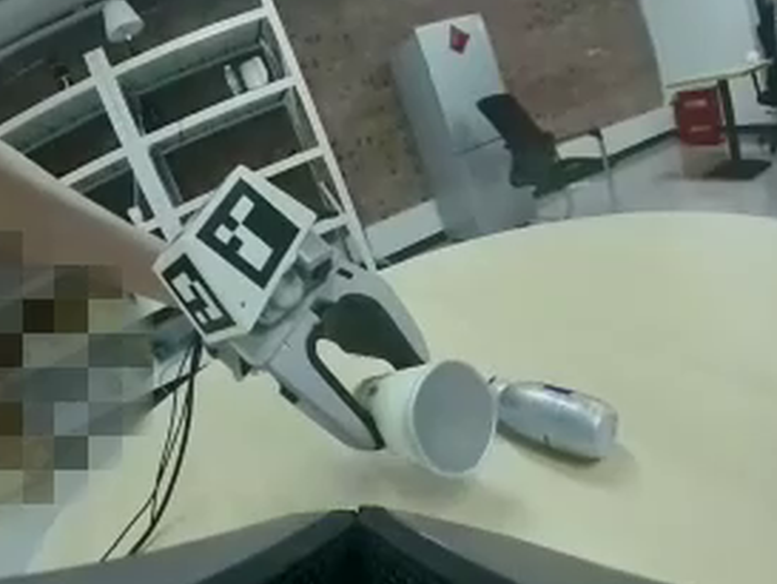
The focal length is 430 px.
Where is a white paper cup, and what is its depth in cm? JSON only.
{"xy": [434, 411], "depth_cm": 27.4}
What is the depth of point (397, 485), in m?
0.32
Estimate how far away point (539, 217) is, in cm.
295.2
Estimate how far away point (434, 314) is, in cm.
55.1
